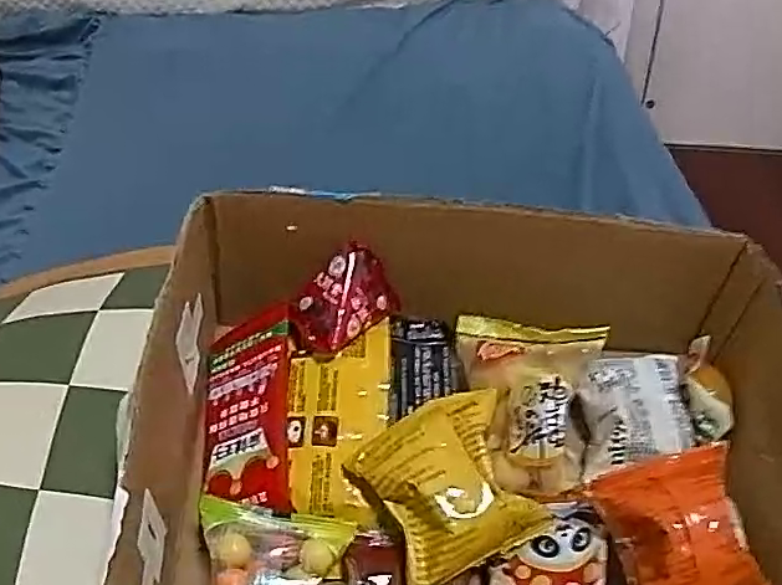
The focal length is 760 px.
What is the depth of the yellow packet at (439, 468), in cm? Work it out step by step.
Real size ≈ 8.0 cm
Edges: (412, 413), (485, 561)
Apparent size = sqrt((485 - 412)^2 + (561 - 413)^2) = 165 px
Depth = focal length * real size / apparent size = 760 * 8.0 / 165 = 36.8 cm
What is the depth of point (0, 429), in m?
0.429
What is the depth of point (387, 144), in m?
1.199
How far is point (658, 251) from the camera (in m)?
0.413
